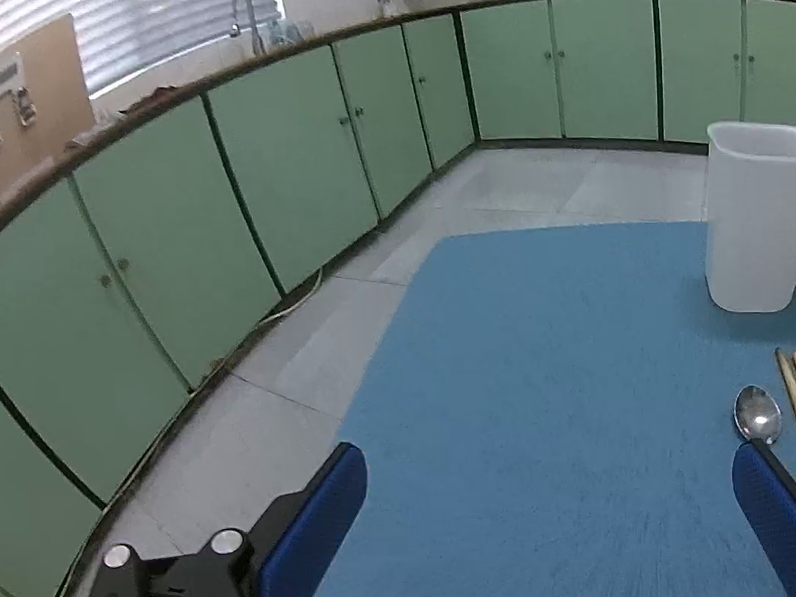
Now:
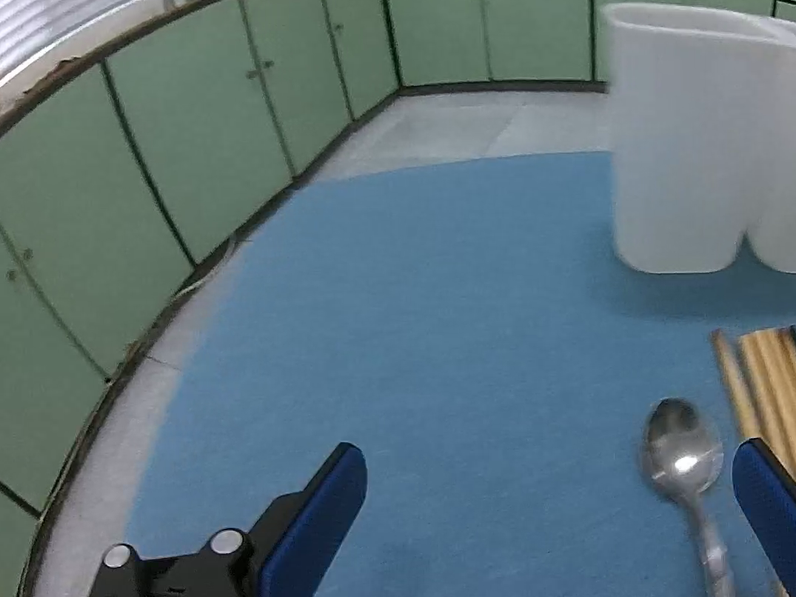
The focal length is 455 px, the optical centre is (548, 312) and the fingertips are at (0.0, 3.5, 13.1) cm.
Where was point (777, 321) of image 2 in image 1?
out of view
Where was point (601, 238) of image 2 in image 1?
[697, 288]
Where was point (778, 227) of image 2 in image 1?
out of view
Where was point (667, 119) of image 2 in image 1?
[748, 210]
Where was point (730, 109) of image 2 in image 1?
[788, 204]
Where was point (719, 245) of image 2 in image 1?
[780, 293]
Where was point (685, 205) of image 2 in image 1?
[758, 265]
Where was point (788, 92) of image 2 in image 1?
out of view
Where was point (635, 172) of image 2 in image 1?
[723, 245]
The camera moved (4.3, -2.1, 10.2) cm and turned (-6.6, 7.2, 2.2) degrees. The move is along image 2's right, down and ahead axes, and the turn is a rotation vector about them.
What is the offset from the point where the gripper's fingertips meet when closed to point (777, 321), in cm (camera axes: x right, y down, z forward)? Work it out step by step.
Same point in image 1: out of view, so can't triangulate
Depth by eye ≈ 20.5 cm
Right of the camera ≈ 11.3 cm
Down from the camera ≈ 0.4 cm
Offset = (right, down, depth) - fingertips = (11.3, 0.4, 20.5) - (0.0, 3.5, 13.1) = (11.3, -3.1, 7.4) cm
Would closing now pinch that exact spot? no
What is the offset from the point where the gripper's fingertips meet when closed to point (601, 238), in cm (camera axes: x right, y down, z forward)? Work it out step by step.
Same point in image 1: (697, 288)
Lens distortion: too large to triangulate
Depth by eye ≈ 25.2 cm
Right of the camera = (x - centre x) * depth / focal length = (601 - 548) * 25.2 / 455 = 2.9 cm
Down from the camera = (y - centre y) * depth / focal length = (238 - 312) * 25.2 / 455 = -4.1 cm
Offset = (right, down, depth) - fingertips = (2.9, -4.1, 25.2) - (0.0, 3.5, 13.1) = (2.9, -7.6, 12.1) cm
Would closing now pinch that exact spot? no
